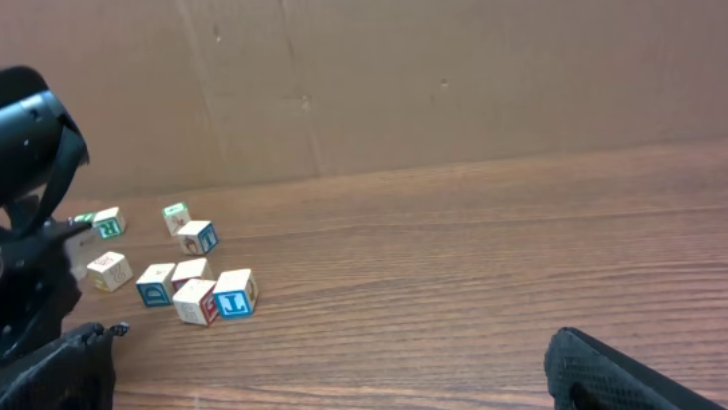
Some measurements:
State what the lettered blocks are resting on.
The lettered blocks are resting on a brown wood-grain surface.
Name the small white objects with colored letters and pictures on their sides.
Alphabet blocks
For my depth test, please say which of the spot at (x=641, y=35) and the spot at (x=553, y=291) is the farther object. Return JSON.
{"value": "spot at (x=641, y=35)"}
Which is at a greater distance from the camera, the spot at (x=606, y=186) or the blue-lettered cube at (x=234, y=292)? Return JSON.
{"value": "spot at (x=606, y=186)"}
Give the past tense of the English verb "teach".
Taught
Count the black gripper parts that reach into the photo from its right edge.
There is one black gripper part at the right edge.
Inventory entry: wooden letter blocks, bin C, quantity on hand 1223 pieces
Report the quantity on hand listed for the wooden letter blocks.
The quantity on hand is 1223 pieces.
